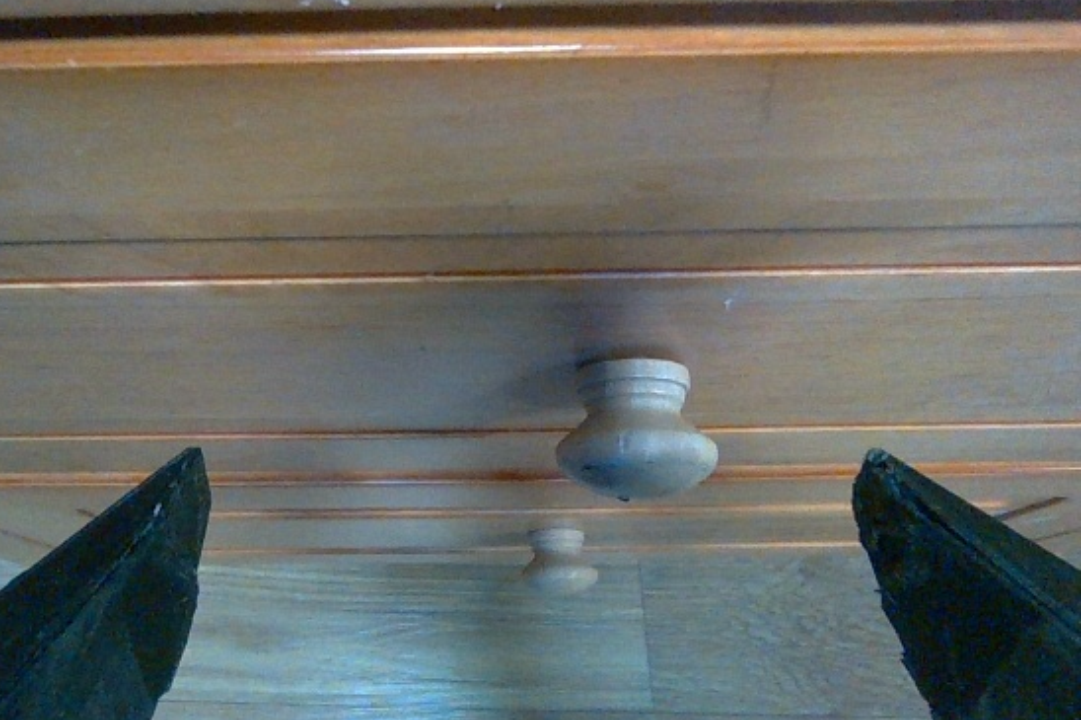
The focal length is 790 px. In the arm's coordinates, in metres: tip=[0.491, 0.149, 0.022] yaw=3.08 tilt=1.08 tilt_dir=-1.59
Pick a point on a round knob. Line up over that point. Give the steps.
Round knob: pixel (638, 432)
Spot straight below the gripper: (504, 696)
Gap right in the picture: about 0.017 m
Gap up in the picture: about 0.006 m
Picture right, in the arm's axes = (cos(yaw), sin(yaw)) = (cos(3.08), sin(3.08)) = (-0.998, 0.062)
Picture up, in the arm's axes = (-sin(yaw), cos(yaw)) = (-0.062, -0.998)
Move = gap right * picture right + gap up * picture up = 0.017 * (-0.998, 0.062) + 0.006 * (-0.062, -0.998) = (-0.017, -0.005) m
New position = tip + move = (0.491, 0.149) + (-0.017, -0.005) = (0.474, 0.144) m
Length of the move = sqrt((-0.017)^2 + (-0.005)^2) = 0.018 m
Lined up to begin with (within 0.02 m)? 0.018 < 0.02, so yes
